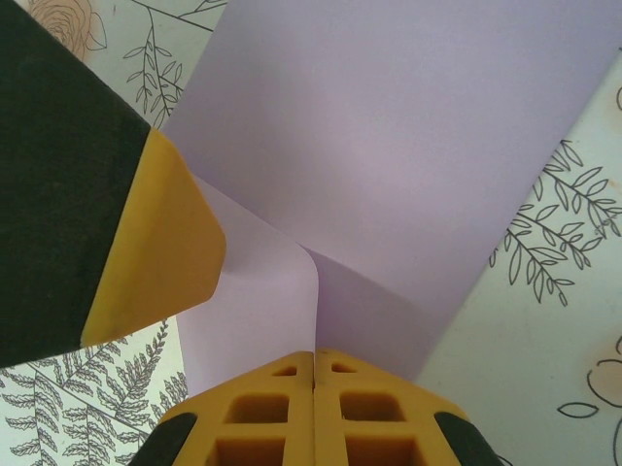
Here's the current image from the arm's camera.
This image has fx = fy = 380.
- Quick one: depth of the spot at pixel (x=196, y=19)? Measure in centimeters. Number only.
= 11.9
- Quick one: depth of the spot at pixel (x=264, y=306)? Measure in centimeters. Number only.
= 10.2
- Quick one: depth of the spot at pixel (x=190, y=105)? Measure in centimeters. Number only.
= 11.6
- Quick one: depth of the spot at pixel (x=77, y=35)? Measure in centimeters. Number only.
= 13.6
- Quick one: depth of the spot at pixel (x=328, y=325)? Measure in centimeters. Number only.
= 9.6
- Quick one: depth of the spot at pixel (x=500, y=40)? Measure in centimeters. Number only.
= 8.9
